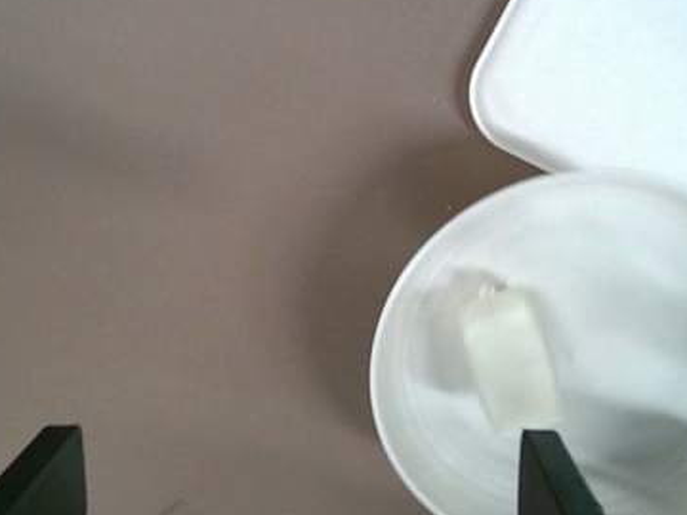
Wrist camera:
the plate located at <649, 300> offset from the fingertips along pointing direction = 25.2 cm
the plate located at <649, 300> lateral position vs fingertips = right by 18.1 cm
